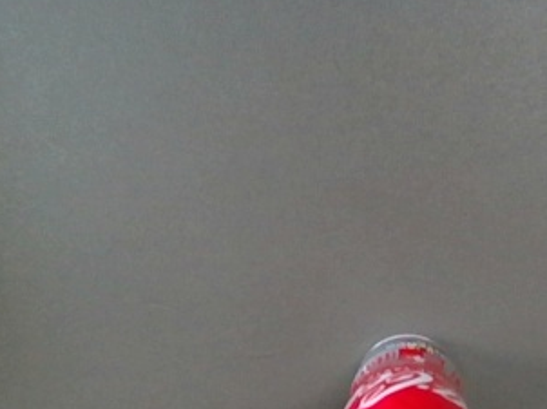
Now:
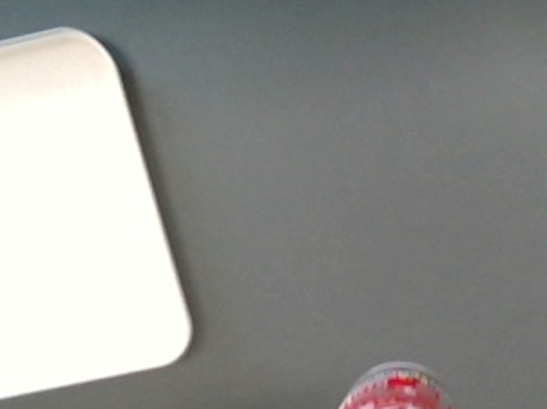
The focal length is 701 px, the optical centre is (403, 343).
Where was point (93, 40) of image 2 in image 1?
out of view
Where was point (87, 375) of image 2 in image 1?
out of view
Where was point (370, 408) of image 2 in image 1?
moved
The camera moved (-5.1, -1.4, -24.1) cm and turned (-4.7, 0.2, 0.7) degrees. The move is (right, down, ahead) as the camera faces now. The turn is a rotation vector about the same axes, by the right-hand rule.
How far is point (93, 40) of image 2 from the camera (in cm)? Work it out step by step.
In image 1: out of view, so can't triangulate
Depth ≈ 51.6 cm
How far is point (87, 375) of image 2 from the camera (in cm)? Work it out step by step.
In image 1: out of view, so can't triangulate
Depth ≈ 58.1 cm
